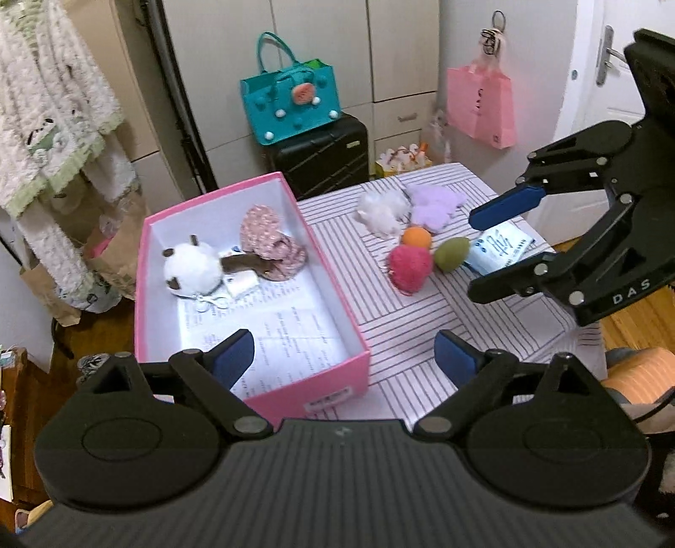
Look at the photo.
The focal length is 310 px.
In this picture, how far from the camera is the red ball near (410, 264)?
Answer: 39 cm
How much more distant from the viewpoint is the white fluffy toy near (382, 211) than the striped table near (405, 337)?
Answer: 10 cm
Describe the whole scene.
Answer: A black gripper reaches over a surface with a striped cover in a room with pale cabinets and a wooden floor. An open box with soft items and a printed sheet inside sits on the left, and several small fuzzy or rounded items lie to its right. Bags, a suitcase and a hanging garment are around the edges of the room.
Who's closer to the camera, the tissue pack near (500, 249) or the teal bag near (291, 103)?
Answer: the tissue pack
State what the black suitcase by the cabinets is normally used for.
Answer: Carrying belongings when travelling
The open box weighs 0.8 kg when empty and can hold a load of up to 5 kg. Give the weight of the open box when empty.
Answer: 0.8 kg
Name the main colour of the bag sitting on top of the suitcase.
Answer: Teal
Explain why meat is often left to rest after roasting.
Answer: Resting helps the meat keep its juices when it is cut.
